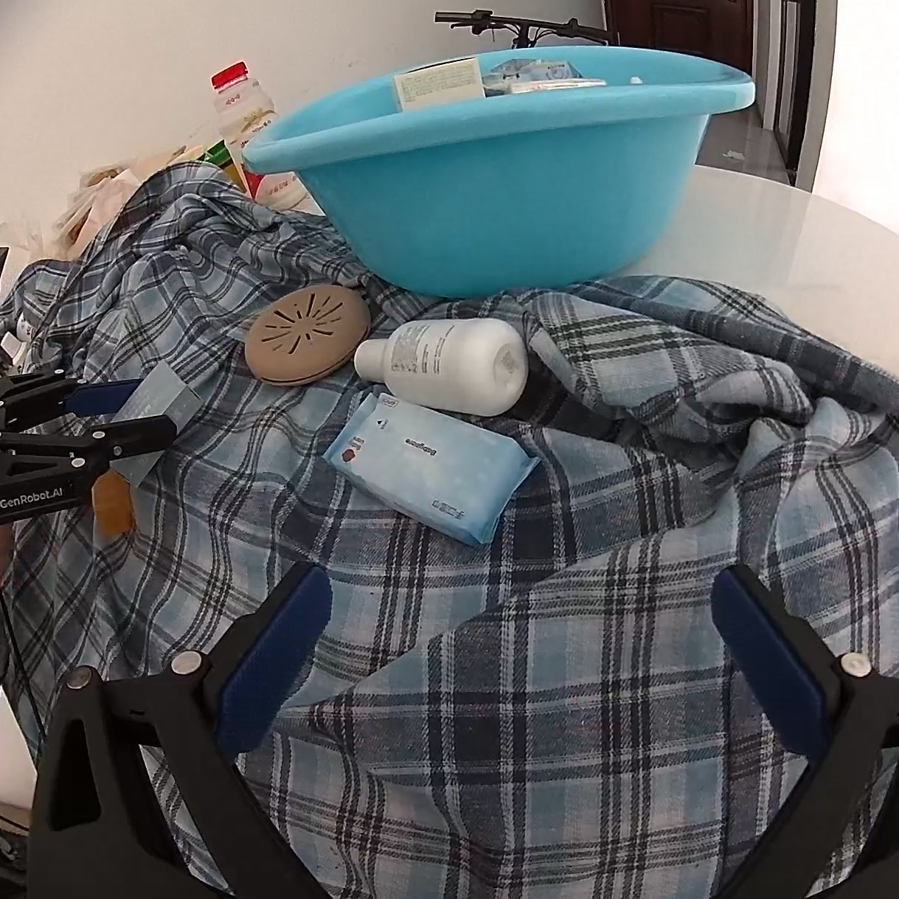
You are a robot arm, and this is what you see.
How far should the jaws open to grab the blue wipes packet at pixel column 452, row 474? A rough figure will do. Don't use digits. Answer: four centimetres
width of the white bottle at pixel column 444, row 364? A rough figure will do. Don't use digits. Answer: four centimetres
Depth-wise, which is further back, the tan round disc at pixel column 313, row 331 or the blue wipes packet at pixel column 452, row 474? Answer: the tan round disc
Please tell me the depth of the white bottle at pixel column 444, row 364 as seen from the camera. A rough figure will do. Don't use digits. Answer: seventeen centimetres
